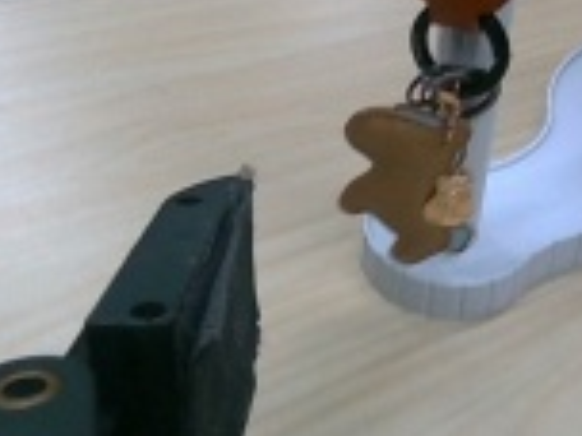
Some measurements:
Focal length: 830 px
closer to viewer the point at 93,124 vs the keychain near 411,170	the keychain near 411,170
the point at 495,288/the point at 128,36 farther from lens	the point at 128,36
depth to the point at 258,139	13.6 inches
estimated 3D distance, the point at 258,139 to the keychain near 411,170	4.6 inches
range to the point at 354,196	9.8 inches
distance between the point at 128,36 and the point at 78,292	6.8 inches
